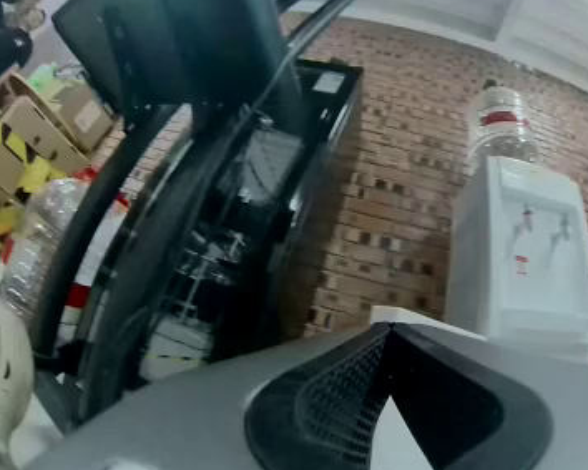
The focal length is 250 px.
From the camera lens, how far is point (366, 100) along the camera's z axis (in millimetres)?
1118

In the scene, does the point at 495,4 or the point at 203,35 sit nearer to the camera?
the point at 203,35

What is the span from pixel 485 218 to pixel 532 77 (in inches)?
69.14

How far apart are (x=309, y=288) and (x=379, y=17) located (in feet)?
6.983

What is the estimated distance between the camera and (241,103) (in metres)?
0.346

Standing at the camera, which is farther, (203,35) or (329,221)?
(329,221)

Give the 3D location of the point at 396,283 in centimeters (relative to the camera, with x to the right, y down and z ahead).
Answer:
(32.7, 16.7, 77.6)

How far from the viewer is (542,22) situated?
2.926 feet

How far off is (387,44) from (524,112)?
3.910 ft

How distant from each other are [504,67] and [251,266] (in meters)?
2.026

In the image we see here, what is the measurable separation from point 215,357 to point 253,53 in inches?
17.36

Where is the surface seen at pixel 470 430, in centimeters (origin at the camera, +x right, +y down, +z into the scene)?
(4.8, 6.4, 5.5)

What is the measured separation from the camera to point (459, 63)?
1.151m

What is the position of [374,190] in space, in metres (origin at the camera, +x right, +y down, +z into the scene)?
(0.303, -0.173, 0.918)

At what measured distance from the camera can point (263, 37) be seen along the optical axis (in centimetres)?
23.6

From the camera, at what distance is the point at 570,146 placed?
770 mm

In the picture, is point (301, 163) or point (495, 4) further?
point (495, 4)

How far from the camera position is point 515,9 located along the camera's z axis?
3.101 ft

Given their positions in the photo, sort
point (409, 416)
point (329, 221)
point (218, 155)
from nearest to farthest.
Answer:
point (409, 416) → point (218, 155) → point (329, 221)

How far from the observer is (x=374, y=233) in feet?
2.806

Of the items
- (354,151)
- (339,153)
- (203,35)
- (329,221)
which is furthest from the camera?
(354,151)

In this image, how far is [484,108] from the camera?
619 mm

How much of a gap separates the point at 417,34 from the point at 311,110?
5.346ft
